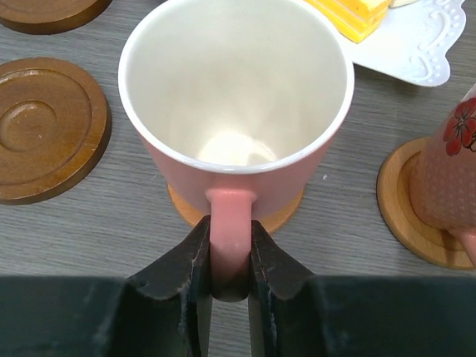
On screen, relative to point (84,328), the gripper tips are higher.
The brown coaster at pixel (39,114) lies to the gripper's left.
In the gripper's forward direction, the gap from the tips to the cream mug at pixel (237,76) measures 6.7 cm.
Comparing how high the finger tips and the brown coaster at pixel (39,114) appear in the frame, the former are lower.
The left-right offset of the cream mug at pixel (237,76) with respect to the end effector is 0.3 cm to the right.
